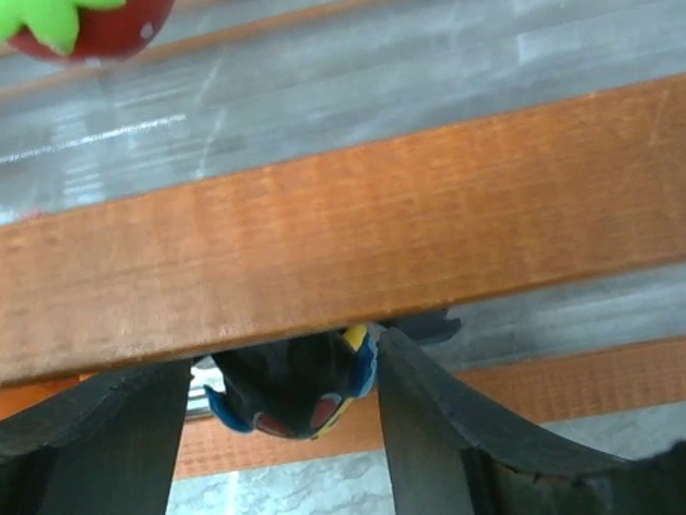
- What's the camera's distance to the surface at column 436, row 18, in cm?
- The surface at column 436, row 18 sits about 23.2 centimetres away.
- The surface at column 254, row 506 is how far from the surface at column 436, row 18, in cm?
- Roughly 19.9 centimetres in a straight line.
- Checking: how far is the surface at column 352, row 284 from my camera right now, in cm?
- I'd say 6.5 centimetres.
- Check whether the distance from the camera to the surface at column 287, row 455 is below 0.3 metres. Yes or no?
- Yes
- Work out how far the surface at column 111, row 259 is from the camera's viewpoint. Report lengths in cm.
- Its depth is about 6.8 centimetres.
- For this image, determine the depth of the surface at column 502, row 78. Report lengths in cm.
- I'd say 22.8 centimetres.
